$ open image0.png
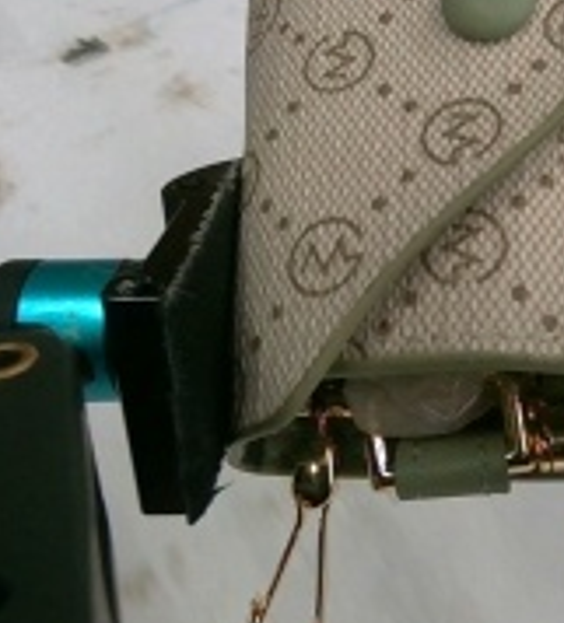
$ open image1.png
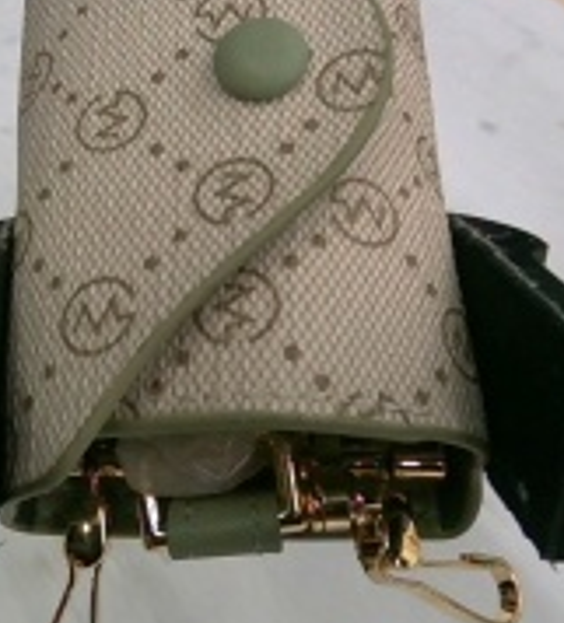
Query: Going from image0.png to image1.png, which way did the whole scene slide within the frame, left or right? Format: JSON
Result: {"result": "left"}
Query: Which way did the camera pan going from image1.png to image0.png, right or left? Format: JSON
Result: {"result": "left"}
